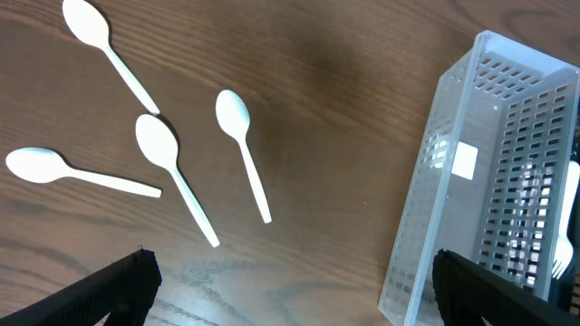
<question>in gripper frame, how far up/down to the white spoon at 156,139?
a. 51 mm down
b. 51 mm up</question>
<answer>a.</answer>
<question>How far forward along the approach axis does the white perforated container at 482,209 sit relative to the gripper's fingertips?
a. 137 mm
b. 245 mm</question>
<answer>b.</answer>
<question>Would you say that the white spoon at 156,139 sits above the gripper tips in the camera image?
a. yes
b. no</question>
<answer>a.</answer>
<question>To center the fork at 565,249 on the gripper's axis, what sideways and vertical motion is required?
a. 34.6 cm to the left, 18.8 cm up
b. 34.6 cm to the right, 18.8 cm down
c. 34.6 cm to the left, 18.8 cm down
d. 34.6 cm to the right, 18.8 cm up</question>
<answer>b.</answer>
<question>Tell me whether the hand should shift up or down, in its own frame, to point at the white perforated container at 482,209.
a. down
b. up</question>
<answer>a.</answer>
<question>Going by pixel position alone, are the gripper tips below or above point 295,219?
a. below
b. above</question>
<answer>a.</answer>
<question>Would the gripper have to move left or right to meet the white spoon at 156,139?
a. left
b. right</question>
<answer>a.</answer>
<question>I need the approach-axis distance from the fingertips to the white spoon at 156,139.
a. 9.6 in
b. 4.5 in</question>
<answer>a.</answer>
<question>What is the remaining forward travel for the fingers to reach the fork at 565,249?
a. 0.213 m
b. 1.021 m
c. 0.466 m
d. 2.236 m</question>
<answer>a.</answer>
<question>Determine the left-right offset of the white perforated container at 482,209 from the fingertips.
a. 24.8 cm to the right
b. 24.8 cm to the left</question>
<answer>a.</answer>
